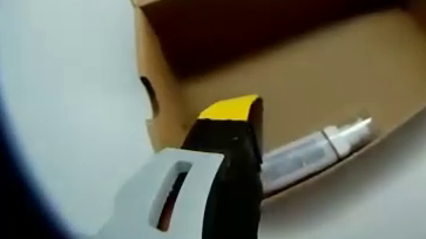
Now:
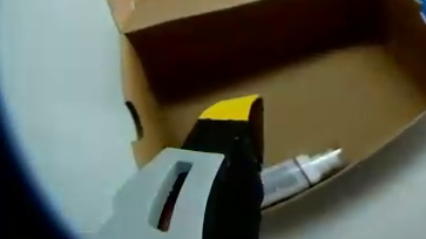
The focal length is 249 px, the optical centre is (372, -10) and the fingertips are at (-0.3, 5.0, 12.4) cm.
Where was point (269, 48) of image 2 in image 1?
[291, 16]
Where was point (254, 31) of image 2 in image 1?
out of view
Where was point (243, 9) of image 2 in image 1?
out of view
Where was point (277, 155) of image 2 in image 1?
[304, 127]
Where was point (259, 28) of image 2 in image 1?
out of view
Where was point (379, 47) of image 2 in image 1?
[405, 12]
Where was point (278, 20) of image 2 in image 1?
out of view
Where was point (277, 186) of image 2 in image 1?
[304, 161]
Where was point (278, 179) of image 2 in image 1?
[305, 154]
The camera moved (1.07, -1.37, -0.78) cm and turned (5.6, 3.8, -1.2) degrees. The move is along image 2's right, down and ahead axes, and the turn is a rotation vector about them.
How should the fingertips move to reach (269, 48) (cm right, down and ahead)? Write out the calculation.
Same point in image 1: (291, 16)
Lens distortion: too large to triangulate
Depth ≈ 24.2 cm
Right of the camera ≈ -10.9 cm
Down from the camera ≈ 6.2 cm
Offset = (right, down, depth) - fingertips = (-10.9, 6.2, 24.2) - (-0.3, 5.0, 12.4) = (-10.6, 1.2, 11.8) cm
Is that point where the fingertips would close? no
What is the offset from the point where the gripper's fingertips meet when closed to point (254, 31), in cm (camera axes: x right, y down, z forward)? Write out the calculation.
Same point in image 1: out of view, so can't triangulate
Depth ≈ 21.5 cm
Right of the camera ≈ -11.2 cm
Down from the camera ≈ 3.9 cm
Offset = (right, down, depth) - fingertips = (-11.2, 3.9, 21.5) - (-0.3, 5.0, 12.4) = (-10.9, -1.1, 9.1) cm
Is that point where the fingertips would close? no
